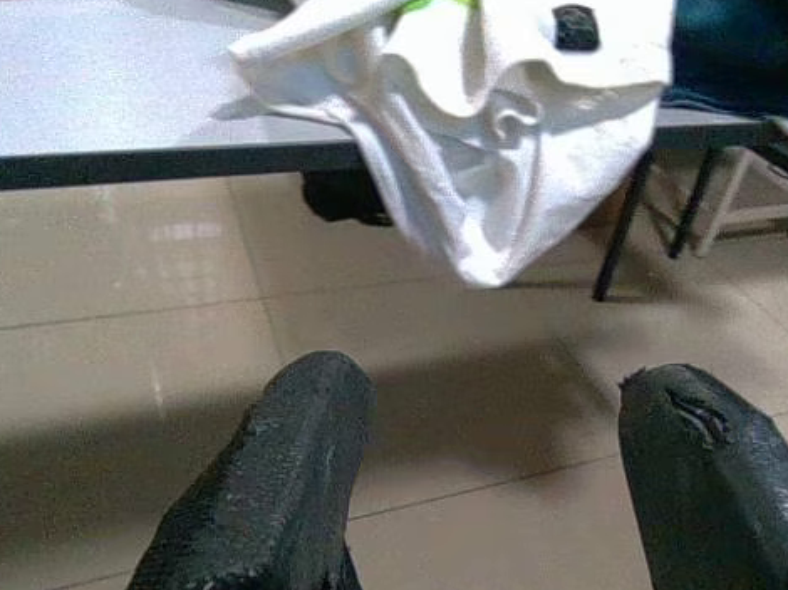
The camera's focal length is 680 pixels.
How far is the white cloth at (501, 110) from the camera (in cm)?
36.7
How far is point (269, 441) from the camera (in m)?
0.07
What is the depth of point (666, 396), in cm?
8.4
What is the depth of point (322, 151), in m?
0.33
